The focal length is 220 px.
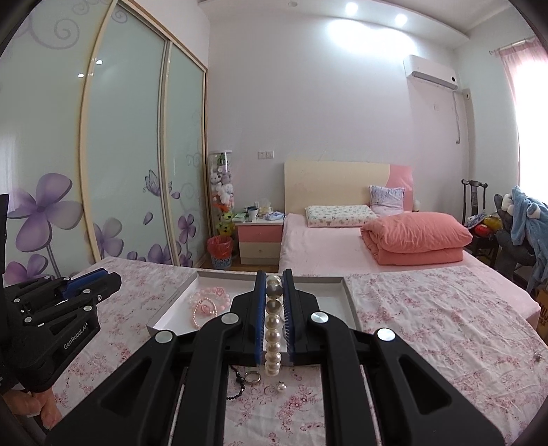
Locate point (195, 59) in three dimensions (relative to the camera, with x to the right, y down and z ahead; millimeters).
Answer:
(-829, -1718, 1667)

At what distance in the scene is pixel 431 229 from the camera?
1.026 meters

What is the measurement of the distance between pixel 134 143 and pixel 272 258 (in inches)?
62.18

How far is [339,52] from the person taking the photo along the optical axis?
6.001 ft

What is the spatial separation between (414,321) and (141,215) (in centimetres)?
152.9

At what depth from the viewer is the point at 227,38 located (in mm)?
1878

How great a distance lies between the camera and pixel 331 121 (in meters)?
2.069

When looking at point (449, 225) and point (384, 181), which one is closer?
point (449, 225)

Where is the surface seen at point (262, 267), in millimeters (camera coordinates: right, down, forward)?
(-113, 435, 2062)

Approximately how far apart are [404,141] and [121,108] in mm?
2686

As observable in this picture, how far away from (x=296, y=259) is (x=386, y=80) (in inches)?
90.50

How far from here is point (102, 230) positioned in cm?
89.8

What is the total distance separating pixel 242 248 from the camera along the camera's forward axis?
2118mm

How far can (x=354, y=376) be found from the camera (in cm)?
4.6

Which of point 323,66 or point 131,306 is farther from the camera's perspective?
point 323,66

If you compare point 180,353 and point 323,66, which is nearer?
point 180,353

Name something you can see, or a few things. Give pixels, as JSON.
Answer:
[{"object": "pearl bracelet", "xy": [274, 331]}]

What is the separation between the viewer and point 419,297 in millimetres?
356
